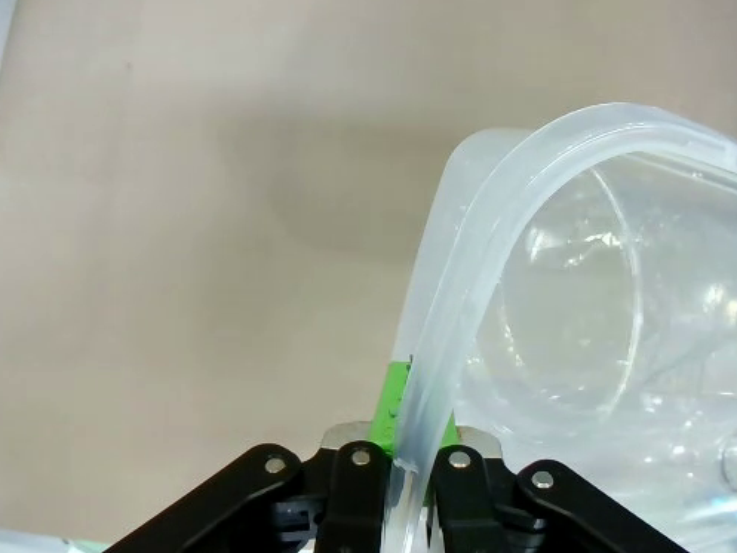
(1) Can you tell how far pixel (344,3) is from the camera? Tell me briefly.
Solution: Pixel (344,3) is at a depth of 30.6 cm.
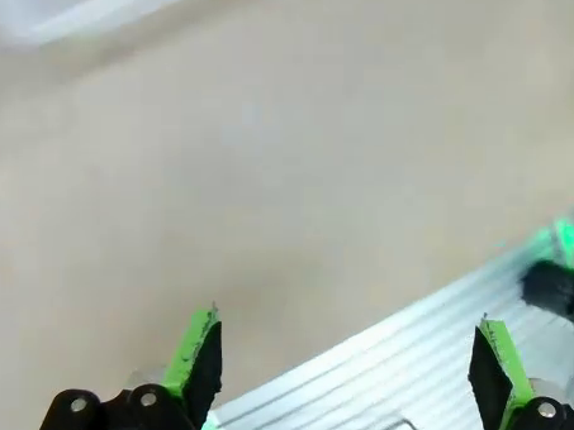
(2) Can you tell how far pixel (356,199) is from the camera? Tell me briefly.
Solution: Pixel (356,199) is at a depth of 40.0 cm.
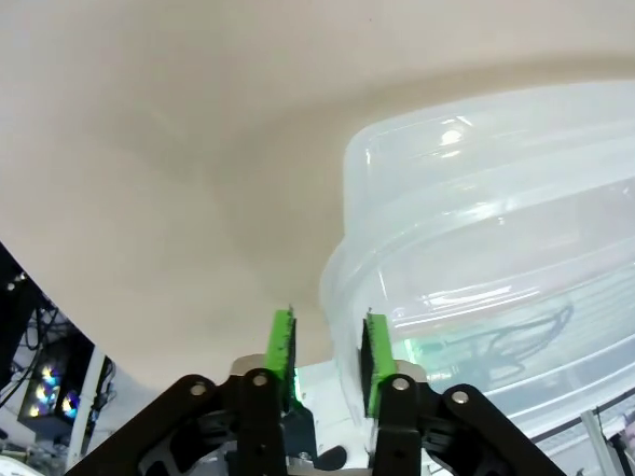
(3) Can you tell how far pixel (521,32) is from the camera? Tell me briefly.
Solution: Pixel (521,32) is at a depth of 18.0 cm.
